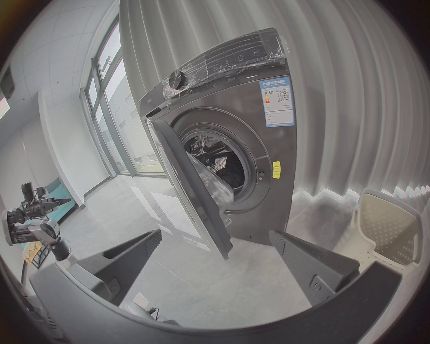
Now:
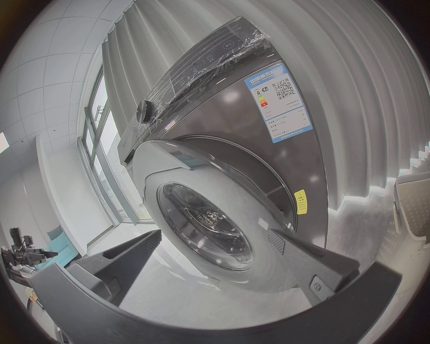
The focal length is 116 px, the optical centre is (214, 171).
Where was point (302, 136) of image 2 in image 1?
[286, 127]
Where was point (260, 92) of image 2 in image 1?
[267, 93]
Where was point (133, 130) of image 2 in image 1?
[162, 91]
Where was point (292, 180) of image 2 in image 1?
[273, 153]
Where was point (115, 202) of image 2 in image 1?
[114, 154]
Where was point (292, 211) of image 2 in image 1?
[270, 174]
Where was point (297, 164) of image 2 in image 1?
[278, 144]
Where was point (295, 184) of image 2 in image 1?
[274, 156]
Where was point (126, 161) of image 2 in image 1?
[147, 116]
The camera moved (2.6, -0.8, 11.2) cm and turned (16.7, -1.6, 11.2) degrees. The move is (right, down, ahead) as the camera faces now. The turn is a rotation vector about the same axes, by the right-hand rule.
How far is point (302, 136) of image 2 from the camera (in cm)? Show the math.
Match in image 1: (286, 127)
Lens distortion: too large to triangulate
Depth by eye ≈ 14.4 cm
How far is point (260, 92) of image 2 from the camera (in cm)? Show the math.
Match in image 1: (267, 93)
Lens distortion: too large to triangulate
Depth by eye ≈ 14.5 cm
